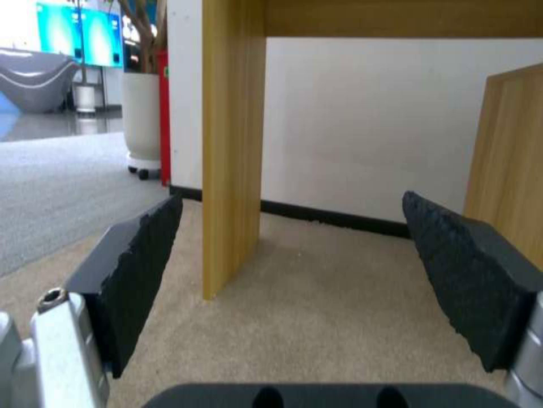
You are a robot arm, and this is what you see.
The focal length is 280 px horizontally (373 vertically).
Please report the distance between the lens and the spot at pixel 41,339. It's about 6.4 centimeters away.
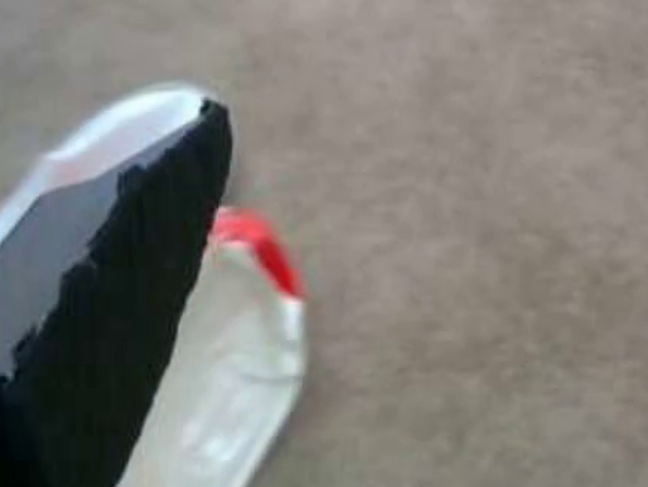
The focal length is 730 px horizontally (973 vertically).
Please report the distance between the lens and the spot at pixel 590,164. It's about 42.3 centimeters away.
